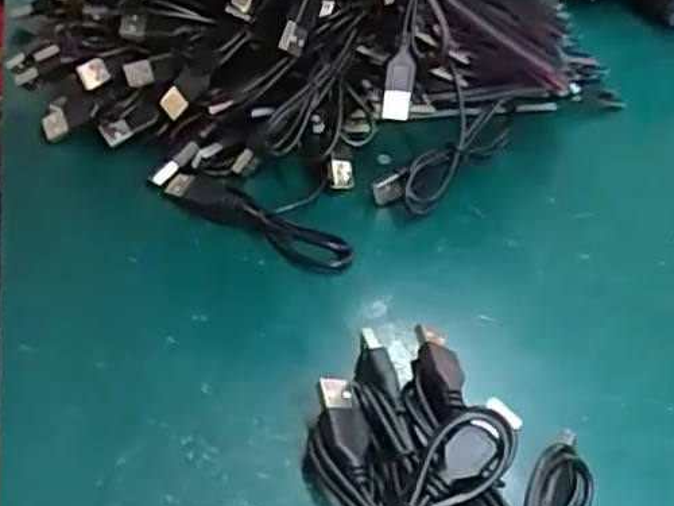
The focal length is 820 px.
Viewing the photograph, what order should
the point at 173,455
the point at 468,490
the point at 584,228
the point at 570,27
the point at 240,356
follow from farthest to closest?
the point at 570,27 → the point at 584,228 → the point at 240,356 → the point at 173,455 → the point at 468,490

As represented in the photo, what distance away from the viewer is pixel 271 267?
347mm

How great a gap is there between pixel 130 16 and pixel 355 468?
9.34 inches

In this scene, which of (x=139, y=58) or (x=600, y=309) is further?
(x=139, y=58)

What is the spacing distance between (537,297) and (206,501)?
15.5 centimetres

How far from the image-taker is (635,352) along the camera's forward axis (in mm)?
317

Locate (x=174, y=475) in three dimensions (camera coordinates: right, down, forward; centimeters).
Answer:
(-5.4, 7.4, 27.3)

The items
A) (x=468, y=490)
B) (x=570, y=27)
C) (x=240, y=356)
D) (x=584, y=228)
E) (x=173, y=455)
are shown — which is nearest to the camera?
(x=468, y=490)

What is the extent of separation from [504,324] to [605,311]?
0.04 metres

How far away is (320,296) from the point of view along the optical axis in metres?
0.34

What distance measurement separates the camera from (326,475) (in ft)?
0.87

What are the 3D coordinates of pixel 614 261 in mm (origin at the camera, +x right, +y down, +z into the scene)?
(116, 3, 350)

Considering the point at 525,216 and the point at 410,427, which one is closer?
the point at 410,427

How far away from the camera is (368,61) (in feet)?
1.32

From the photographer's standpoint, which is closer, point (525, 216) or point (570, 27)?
point (525, 216)

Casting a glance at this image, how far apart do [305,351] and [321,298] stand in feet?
0.09

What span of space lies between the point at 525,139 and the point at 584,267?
10.1cm

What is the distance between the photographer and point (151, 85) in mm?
394

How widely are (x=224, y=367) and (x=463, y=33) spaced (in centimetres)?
22.4

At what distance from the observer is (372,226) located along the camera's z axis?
0.37 meters

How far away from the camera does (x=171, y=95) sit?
0.39 meters

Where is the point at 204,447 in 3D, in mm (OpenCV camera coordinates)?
(-45, 66, 281)

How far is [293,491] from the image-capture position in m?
0.27
